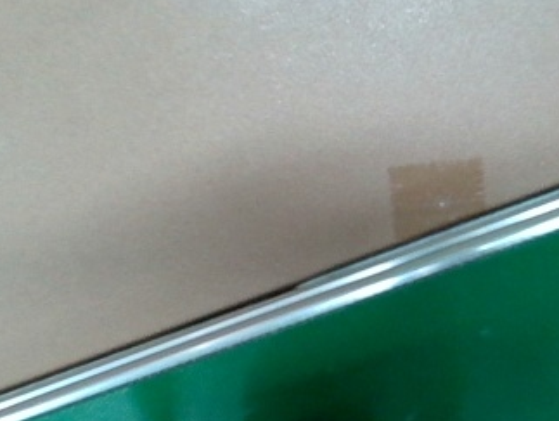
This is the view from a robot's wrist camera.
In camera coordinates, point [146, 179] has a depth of 8.7in.
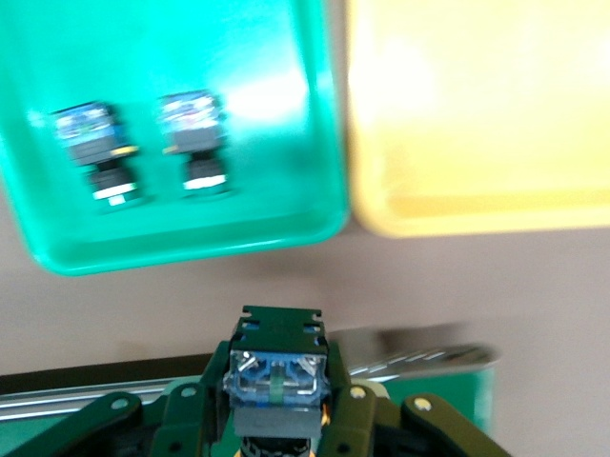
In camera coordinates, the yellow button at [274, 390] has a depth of 4.7in.
